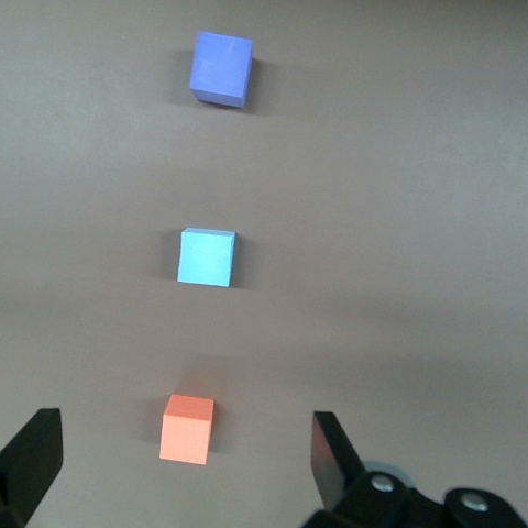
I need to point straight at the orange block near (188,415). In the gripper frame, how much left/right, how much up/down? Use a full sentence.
The alignment correction needed for the orange block near (188,415) in the tool frame is 2.6 cm left and 17.7 cm down.

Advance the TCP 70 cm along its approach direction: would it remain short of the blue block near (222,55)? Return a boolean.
False

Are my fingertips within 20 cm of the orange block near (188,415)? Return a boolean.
False

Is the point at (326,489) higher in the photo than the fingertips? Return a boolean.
False.

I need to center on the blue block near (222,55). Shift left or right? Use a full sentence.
The blue block near (222,55) is positioned to the gripper's right.

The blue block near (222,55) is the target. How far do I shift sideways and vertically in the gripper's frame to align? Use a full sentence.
To line the gripper up with the blue block near (222,55) in its own frame, it should move 1.7 cm right and 25.1 cm up.

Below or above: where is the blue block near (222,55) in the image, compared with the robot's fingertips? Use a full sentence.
The blue block near (222,55) appears above the robot's fingertips in the image.

